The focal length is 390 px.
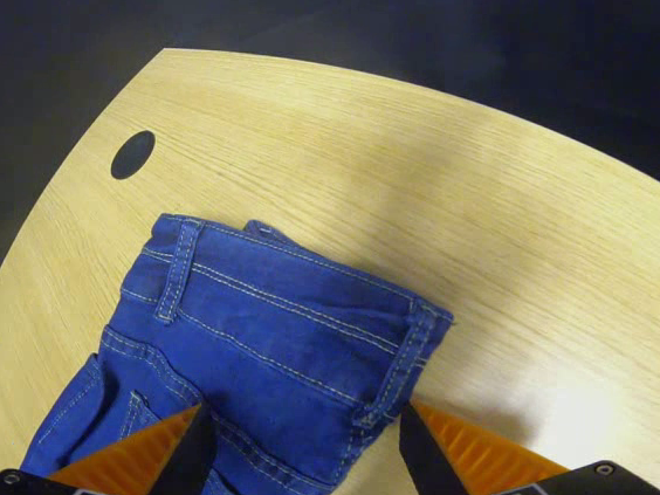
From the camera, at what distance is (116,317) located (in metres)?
0.211

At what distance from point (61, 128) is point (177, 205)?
0.238 metres

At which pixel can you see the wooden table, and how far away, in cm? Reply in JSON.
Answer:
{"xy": [541, 248], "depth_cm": 16.0}

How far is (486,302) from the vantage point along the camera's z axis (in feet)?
0.526

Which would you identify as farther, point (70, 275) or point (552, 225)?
point (70, 275)

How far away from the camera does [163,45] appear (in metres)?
0.369

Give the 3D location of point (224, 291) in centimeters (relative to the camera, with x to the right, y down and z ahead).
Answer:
(-5.6, 2.7, 19.1)

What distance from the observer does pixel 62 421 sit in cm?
19.4

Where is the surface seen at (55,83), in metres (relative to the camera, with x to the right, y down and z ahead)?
(-0.284, -0.203, 0.279)

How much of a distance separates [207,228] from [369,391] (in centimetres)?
13.7

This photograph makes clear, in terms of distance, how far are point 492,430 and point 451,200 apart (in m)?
0.128

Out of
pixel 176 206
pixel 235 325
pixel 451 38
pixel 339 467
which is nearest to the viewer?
pixel 339 467

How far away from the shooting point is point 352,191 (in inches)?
8.20

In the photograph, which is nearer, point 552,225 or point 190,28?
point 552,225

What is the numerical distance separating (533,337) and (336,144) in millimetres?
167

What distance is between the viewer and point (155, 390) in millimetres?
183

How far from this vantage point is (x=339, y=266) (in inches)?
7.09

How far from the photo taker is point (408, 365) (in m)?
0.154
